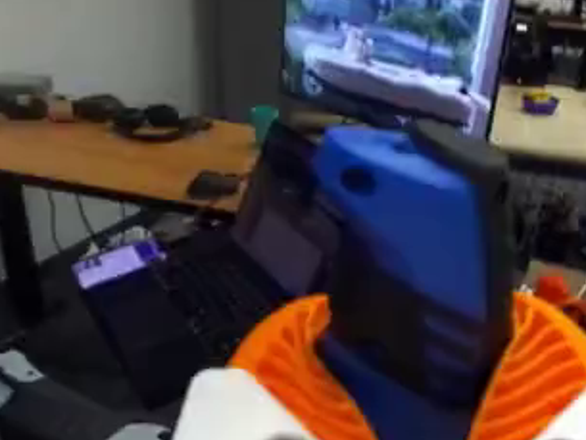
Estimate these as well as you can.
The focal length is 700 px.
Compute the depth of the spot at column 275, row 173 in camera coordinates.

approx. 3.7 feet

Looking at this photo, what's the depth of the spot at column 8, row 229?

approx. 8.3 feet

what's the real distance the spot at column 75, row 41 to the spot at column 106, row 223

approx. 2.4 feet

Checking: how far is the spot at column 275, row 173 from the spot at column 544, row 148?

approx. 4.2 feet

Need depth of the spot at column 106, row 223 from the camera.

approx. 10.3 feet

